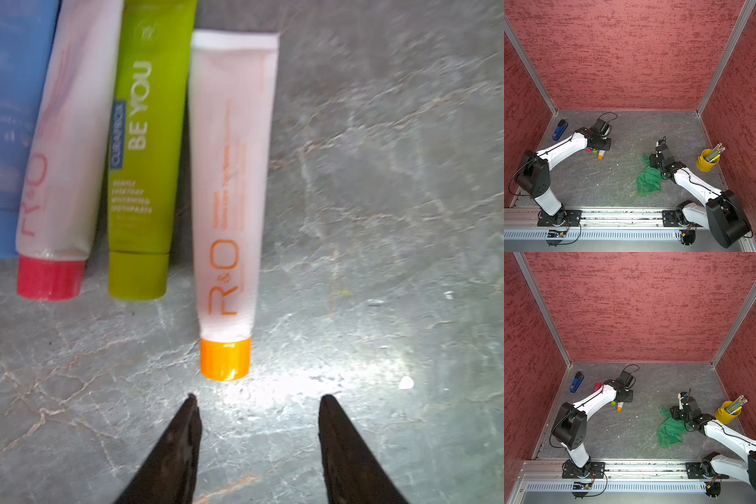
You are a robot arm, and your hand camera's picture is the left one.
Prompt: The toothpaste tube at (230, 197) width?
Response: ~0.039 meters

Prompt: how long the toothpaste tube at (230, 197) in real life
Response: ~0.175 meters

